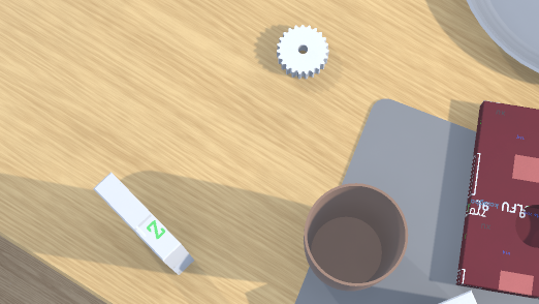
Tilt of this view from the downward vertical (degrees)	14°
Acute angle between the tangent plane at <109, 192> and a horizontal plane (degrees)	0°
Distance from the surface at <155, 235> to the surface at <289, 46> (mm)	161 millimeters
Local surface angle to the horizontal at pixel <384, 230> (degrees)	84°
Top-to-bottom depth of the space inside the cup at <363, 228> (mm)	69 millimeters
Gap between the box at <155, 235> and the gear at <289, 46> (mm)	124 millimeters
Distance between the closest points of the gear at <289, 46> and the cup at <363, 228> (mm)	90 millimeters
